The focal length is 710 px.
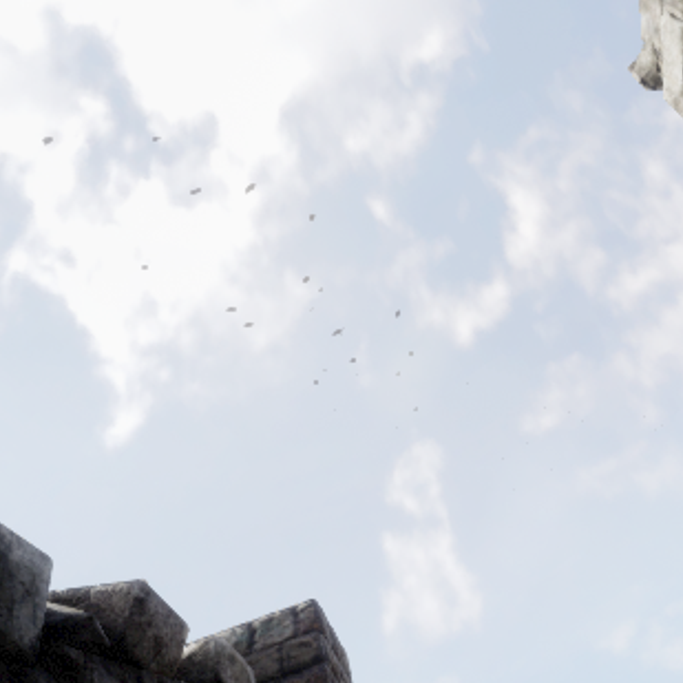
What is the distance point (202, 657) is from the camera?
4.55 meters

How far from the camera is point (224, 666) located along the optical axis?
178 inches

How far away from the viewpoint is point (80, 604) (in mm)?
3696

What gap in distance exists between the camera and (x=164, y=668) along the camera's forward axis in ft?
12.4

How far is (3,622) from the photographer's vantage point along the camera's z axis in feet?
8.71
